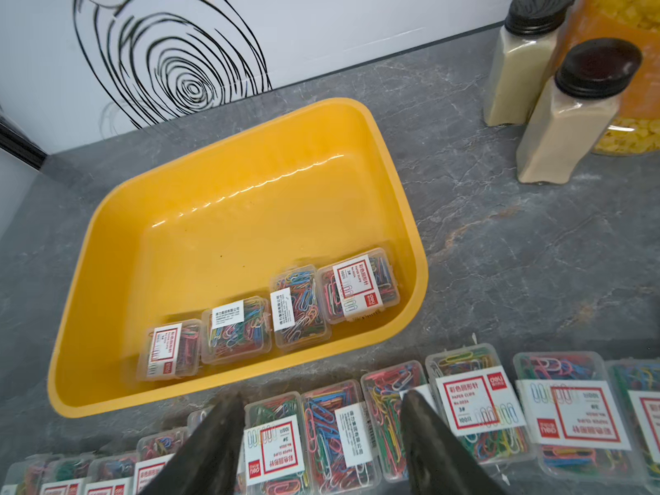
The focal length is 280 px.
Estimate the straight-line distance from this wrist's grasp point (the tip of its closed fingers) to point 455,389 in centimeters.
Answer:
15.2

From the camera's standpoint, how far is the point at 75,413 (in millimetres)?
226

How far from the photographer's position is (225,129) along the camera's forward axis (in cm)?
45.3

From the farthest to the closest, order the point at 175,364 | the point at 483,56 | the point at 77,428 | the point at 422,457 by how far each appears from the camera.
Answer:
the point at 483,56, the point at 77,428, the point at 175,364, the point at 422,457

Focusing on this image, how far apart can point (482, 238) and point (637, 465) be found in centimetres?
16.7

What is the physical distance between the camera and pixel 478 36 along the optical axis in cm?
38.6

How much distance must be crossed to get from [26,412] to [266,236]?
354mm

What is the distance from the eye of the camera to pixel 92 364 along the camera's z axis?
27.5 centimetres

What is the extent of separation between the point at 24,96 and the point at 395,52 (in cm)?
70.7

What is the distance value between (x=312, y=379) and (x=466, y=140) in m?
0.294

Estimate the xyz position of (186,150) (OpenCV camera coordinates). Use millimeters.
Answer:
(-242, -152, 459)

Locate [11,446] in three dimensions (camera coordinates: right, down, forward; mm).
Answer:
(-371, 216, 311)

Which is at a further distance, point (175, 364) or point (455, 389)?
point (175, 364)

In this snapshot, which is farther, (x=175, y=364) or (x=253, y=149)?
(x=253, y=149)

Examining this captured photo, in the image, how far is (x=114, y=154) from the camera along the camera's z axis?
514 mm

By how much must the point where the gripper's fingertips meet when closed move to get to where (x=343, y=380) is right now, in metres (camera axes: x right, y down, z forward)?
(0.014, 0.062, 0.157)

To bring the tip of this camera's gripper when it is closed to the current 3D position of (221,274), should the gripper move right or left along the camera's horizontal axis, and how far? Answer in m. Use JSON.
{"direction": "left", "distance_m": 0.127}

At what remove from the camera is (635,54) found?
189mm

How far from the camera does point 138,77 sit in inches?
19.24

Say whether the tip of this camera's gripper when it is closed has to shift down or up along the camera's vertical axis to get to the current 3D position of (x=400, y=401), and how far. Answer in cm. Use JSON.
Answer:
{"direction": "down", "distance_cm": 5.9}

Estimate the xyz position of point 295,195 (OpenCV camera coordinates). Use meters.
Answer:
(-0.044, -0.060, 0.344)

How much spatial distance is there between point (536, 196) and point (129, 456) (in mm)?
448

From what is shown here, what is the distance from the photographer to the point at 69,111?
21.41 inches

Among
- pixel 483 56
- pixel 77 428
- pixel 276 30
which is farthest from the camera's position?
pixel 276 30

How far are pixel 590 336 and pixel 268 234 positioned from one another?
307 millimetres

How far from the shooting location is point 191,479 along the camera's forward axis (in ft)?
0.197

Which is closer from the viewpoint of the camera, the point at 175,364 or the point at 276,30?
the point at 175,364
